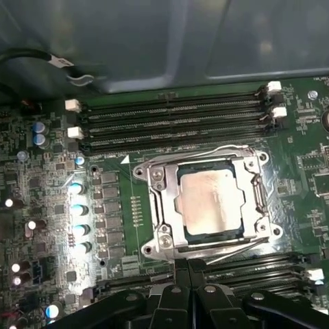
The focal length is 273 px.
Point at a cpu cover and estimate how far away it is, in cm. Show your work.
Pixel: (250, 205)
Edge pixels: (150, 212), (264, 195)
Size in the image = sqrt((264 - 150)^2 + (212 - 195)^2) = 115 px
Physical size ≈ 8.3 cm
Distance = focal length * physical size / size in the image = 273 * 8.3 / 115 = 19.7 cm
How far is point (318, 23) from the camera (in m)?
0.160
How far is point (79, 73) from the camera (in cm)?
18.4
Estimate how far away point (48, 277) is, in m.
0.182
